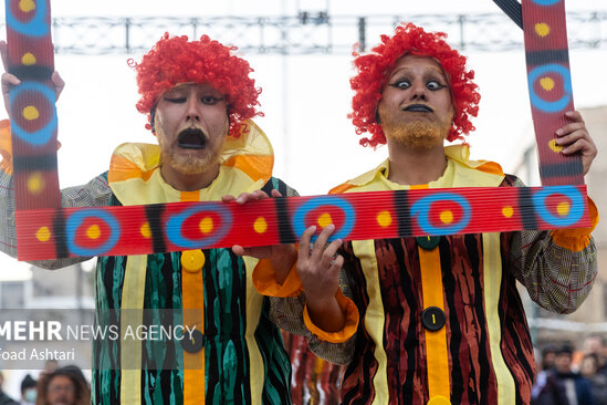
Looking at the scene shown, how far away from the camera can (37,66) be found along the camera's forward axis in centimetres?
248

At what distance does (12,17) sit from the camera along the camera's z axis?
2.48m

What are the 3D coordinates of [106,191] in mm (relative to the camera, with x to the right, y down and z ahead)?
(-616, -33, 2804)

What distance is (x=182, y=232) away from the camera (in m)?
2.44

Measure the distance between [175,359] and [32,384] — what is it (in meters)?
3.00

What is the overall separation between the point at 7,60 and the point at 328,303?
112cm

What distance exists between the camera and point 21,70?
2478 millimetres

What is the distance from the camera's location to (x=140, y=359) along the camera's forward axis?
2.63 meters

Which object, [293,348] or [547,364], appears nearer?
[293,348]

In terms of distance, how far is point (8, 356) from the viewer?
275cm

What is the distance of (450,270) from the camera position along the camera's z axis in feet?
8.55

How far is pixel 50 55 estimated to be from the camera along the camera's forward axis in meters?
2.50

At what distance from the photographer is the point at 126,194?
2.73 meters

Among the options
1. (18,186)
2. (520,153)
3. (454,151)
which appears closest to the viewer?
(18,186)

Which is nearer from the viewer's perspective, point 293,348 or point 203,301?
point 203,301

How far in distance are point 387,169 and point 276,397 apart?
79cm

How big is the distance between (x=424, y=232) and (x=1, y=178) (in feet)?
4.15

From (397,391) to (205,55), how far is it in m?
1.20

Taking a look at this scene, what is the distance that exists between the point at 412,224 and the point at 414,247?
0.17 meters

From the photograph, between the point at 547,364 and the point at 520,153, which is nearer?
the point at 547,364

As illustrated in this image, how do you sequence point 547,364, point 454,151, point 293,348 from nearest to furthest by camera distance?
point 454,151
point 293,348
point 547,364

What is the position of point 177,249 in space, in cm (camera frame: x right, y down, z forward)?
(-34, 13, 244)

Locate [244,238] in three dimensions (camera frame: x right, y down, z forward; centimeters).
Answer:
(-16, 10, 244)
